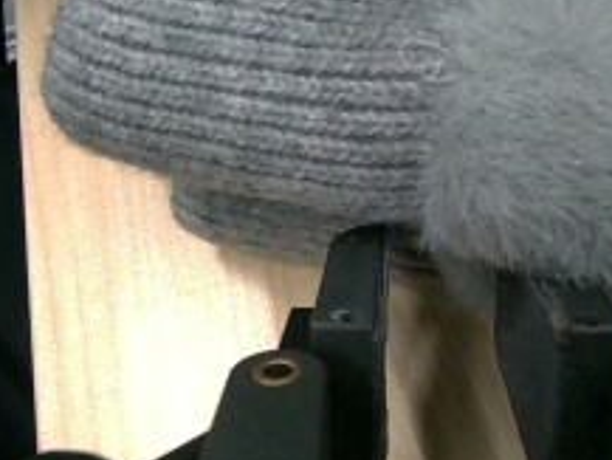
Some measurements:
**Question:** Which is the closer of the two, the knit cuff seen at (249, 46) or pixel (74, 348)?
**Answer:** The knit cuff seen at (249, 46)

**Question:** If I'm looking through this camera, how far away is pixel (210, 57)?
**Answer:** Approximately 10.7cm

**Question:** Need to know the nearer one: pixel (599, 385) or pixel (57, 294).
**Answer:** Pixel (599, 385)

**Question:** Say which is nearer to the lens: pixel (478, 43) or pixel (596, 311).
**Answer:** Pixel (596, 311)

